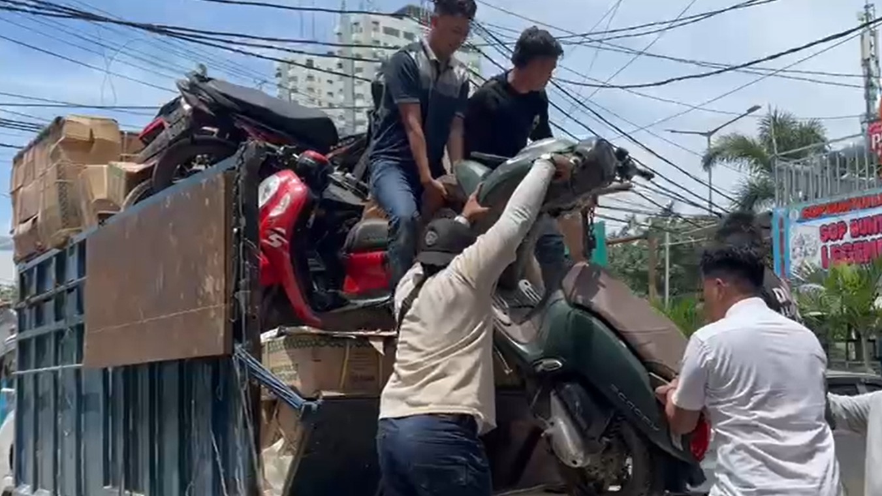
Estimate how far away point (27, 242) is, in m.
6.70
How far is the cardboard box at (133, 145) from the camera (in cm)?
637.1
